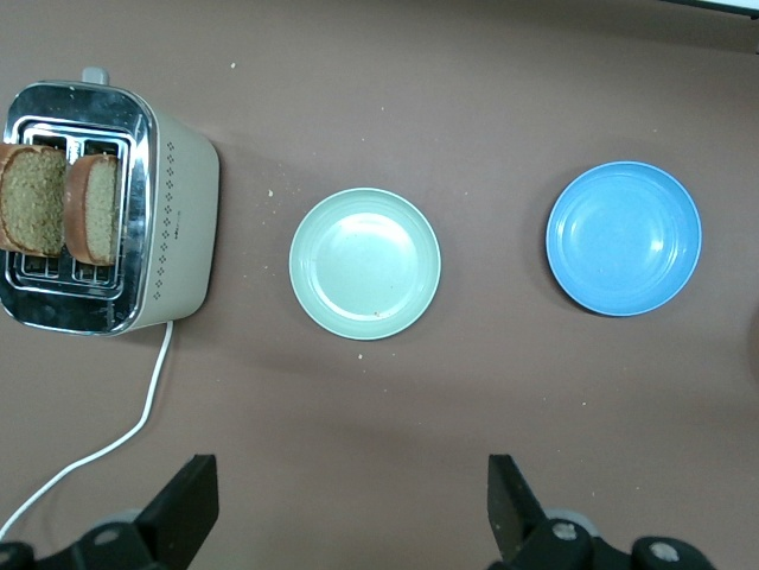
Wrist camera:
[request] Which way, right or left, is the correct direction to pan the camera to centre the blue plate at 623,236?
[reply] right
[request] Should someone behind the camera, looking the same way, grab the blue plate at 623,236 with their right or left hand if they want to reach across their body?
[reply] left
